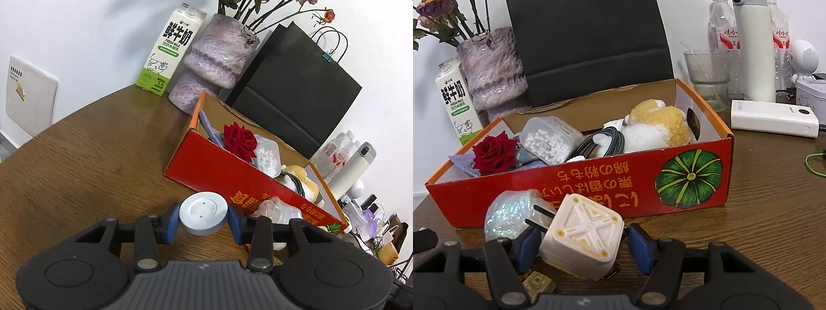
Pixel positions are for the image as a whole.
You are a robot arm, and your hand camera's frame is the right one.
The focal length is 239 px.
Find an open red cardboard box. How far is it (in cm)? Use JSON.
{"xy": [616, 184], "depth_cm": 19.6}
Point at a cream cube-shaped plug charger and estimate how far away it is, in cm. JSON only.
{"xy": [583, 244], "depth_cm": 11.6}
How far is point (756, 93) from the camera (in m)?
0.308
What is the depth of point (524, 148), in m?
0.290
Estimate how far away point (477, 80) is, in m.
0.401
